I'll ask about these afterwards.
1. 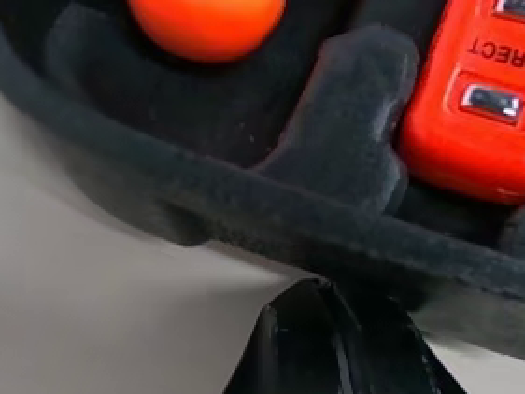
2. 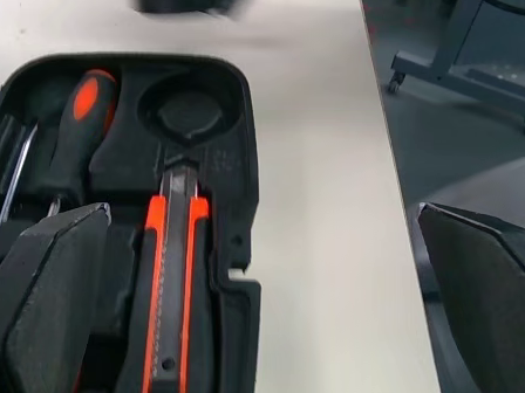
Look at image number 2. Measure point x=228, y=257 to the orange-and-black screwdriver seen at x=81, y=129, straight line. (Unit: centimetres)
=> 10.7
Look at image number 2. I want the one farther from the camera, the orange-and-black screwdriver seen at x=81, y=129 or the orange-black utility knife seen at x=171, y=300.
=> orange-and-black screwdriver
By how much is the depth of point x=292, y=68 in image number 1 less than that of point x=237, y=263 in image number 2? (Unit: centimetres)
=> 9.2
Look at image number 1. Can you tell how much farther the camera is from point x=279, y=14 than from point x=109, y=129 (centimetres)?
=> 3.0
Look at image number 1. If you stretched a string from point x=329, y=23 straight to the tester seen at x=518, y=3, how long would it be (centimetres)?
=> 2.8
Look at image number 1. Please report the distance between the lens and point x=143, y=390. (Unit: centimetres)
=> 9.6
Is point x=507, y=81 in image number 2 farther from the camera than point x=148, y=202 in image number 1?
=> yes
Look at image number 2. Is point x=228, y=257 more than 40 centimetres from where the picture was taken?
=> no
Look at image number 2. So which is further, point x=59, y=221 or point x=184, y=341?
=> point x=184, y=341
